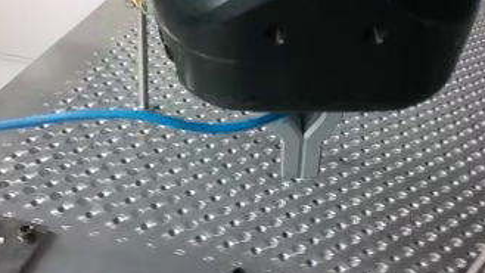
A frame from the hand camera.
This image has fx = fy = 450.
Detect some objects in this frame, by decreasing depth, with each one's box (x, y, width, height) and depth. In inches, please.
metal rod: [137, 9, 12, 100]; 14.9 in
black bolt: [16, 224, 21, 18]; 11.5 in

